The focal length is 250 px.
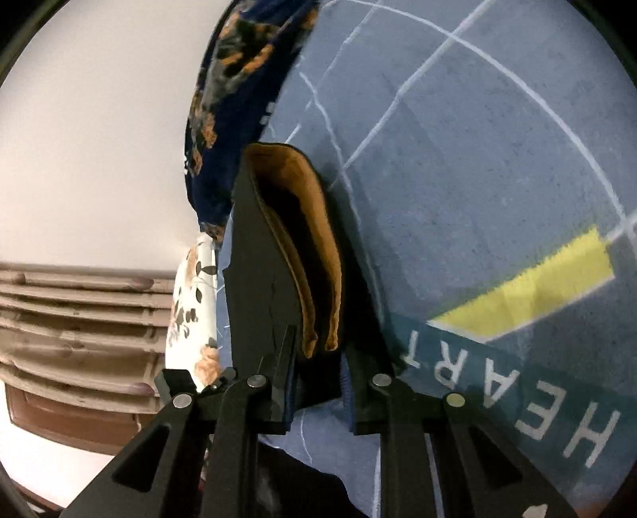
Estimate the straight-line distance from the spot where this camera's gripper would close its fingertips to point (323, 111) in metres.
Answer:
0.193

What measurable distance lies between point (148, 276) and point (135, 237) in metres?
0.323

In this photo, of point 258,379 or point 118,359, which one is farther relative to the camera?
point 118,359

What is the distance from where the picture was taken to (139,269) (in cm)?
103.0

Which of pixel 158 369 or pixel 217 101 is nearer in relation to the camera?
pixel 217 101

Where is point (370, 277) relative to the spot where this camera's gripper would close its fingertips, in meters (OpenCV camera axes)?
(0.030, -0.032, 0.010)

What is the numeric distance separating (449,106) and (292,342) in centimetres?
13.4

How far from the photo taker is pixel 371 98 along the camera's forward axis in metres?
0.135

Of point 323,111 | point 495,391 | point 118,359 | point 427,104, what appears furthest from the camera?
point 118,359

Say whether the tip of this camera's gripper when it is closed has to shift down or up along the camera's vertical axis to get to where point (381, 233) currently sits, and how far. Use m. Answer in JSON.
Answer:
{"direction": "up", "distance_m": 0.057}

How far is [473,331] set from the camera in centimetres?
8.0

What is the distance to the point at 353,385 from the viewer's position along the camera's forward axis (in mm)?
77

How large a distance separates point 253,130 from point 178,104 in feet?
0.940

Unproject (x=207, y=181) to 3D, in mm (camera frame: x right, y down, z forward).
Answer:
(-244, -198, 478)

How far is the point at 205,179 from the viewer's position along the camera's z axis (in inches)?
18.83

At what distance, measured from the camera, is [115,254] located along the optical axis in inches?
34.38

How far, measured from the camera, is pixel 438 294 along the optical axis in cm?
9.8

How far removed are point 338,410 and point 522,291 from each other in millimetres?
139

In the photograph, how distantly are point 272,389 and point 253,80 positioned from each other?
1.348ft

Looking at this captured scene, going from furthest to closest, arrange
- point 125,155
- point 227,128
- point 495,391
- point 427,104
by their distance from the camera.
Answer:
1. point 125,155
2. point 227,128
3. point 427,104
4. point 495,391

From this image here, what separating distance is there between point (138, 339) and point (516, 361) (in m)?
1.284

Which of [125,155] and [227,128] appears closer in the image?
[227,128]

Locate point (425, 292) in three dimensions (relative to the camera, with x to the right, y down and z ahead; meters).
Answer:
(0.050, 0.010, 0.104)

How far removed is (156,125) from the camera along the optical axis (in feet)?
1.505

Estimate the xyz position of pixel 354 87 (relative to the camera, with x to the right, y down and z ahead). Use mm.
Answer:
(29, -142, 150)

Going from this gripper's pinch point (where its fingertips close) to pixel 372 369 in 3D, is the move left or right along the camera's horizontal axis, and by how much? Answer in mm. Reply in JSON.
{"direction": "right", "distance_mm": 20}

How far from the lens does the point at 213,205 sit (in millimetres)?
540
